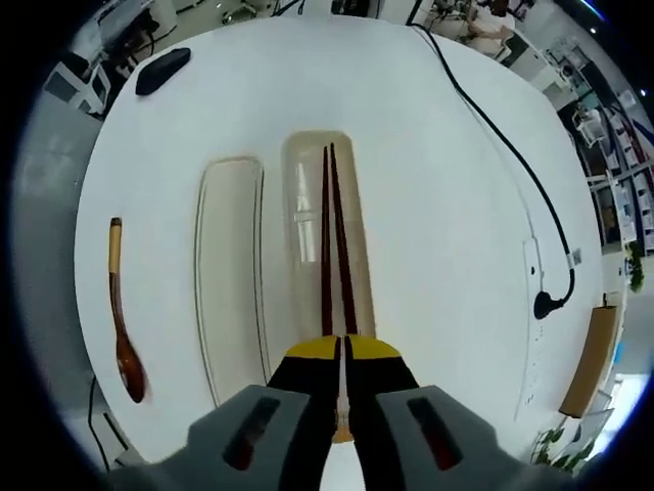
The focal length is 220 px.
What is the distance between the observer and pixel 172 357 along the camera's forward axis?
12.5cm

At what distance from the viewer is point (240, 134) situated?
17.0 centimetres

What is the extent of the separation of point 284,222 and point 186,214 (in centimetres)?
8.9

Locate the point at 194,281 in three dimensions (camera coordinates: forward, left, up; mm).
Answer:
(142, 112, -32)

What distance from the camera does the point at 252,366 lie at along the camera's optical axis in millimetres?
137

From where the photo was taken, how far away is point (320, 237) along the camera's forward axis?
0.517ft

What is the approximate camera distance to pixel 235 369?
13.4 centimetres

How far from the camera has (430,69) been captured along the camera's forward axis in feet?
0.781

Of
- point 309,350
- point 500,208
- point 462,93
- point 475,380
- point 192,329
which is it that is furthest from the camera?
point 462,93

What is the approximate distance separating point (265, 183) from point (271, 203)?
0.72 inches

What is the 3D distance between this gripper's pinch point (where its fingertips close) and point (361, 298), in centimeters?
3.1

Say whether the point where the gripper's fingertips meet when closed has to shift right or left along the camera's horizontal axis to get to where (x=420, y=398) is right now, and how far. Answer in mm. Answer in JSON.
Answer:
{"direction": "right", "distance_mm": 17}

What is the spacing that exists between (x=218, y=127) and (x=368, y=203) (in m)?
0.165

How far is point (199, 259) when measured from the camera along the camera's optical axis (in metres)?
0.145

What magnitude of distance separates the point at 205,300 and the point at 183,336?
0.042m

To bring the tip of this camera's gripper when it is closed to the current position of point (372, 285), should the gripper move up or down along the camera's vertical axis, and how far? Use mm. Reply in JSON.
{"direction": "up", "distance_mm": 22}

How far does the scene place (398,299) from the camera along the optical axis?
162 millimetres

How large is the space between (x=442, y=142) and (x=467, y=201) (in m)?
0.072

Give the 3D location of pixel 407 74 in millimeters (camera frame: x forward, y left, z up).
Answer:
(223, -100, 234)

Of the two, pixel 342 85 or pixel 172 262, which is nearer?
pixel 172 262

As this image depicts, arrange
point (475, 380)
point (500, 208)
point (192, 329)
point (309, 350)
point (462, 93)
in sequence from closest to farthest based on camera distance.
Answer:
1. point (309, 350)
2. point (192, 329)
3. point (475, 380)
4. point (500, 208)
5. point (462, 93)

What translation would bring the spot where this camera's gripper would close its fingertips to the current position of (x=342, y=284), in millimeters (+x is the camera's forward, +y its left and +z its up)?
(20, 7, 25)

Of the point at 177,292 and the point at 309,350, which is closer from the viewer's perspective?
the point at 309,350

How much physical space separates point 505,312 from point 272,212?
0.265 m

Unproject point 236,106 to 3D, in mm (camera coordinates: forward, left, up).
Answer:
(175, 104, 140)

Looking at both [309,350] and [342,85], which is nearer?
[309,350]

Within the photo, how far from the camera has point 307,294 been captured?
0.495 ft
